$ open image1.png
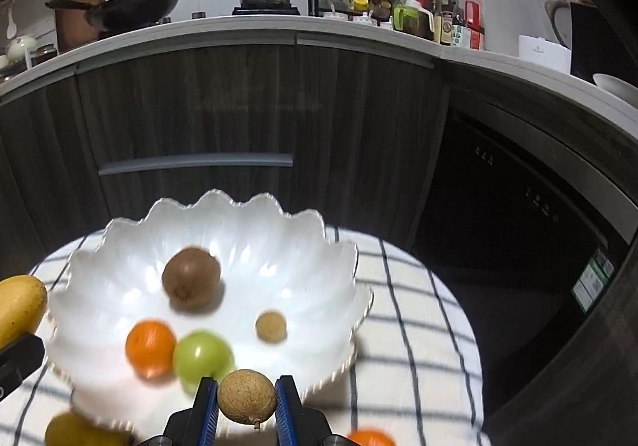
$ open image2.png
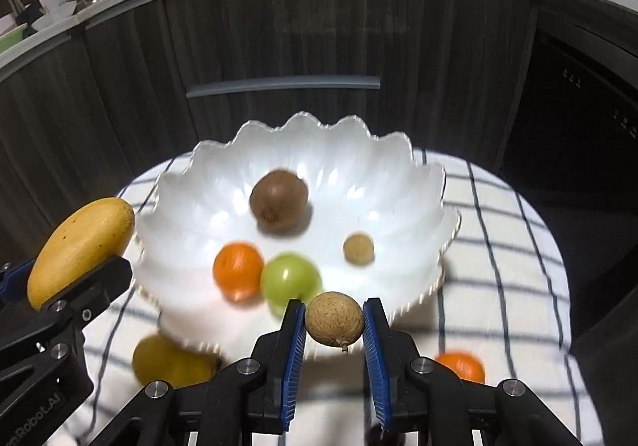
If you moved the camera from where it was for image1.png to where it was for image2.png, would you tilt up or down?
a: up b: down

b

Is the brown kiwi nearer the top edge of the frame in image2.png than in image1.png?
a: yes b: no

a

